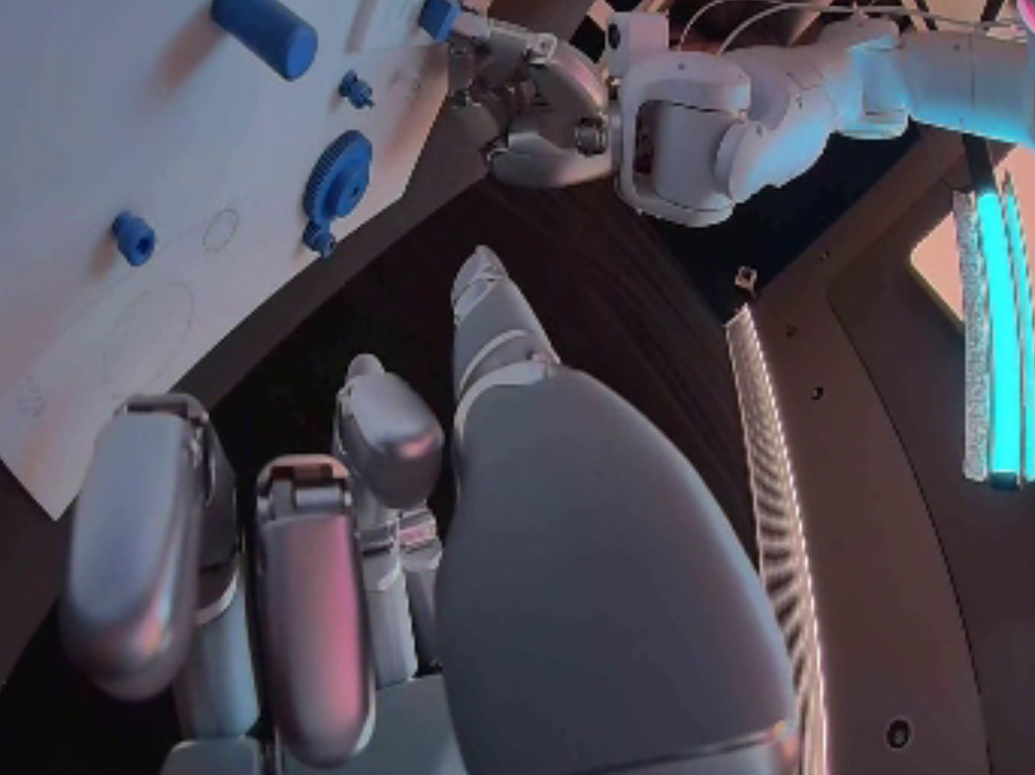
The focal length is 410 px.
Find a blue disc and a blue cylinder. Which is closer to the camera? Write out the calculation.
Blue disc: at (337, 174), depth ≈ 24.0 cm
Blue cylinder: at (267, 25), depth ≈ 9.0 cm
Comparison: 9.0 < 24.0
Closer to the camera: blue cylinder
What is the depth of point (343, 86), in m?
0.198
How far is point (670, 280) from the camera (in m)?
2.327
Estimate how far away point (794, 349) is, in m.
1.951
